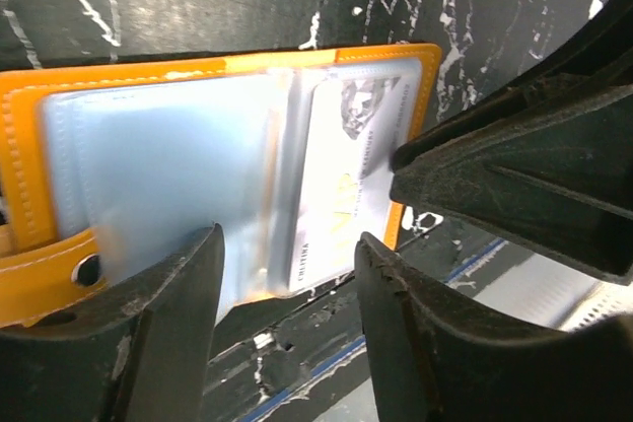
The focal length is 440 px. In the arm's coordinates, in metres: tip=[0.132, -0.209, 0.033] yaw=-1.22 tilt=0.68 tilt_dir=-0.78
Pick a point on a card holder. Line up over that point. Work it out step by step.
Card holder: pixel (149, 150)
Spot straight below the gripper: (262, 214)
Error right in the image ≈ -0.034 m
Error up in the image ≈ 0.038 m
Image right, in the arm's axes = (cos(yaw), sin(yaw)) = (cos(-1.22), sin(-1.22)) = (0.344, -0.939)
Image up, in the arm's axes = (-sin(yaw), cos(yaw)) = (0.939, 0.344)
Move = error right × image right + error up × image up = -0.034 × (0.344, -0.939) + 0.038 × (0.939, 0.344) = (0.024, 0.045) m
Goal = tip + move = (0.132, -0.209) + (0.024, 0.045) = (0.156, -0.164) m
Length of the move = √(0.024² + 0.045²) = 0.051 m
Lined up before the move (within 0.02 m)? 0.051 ≥ 0.02, so no
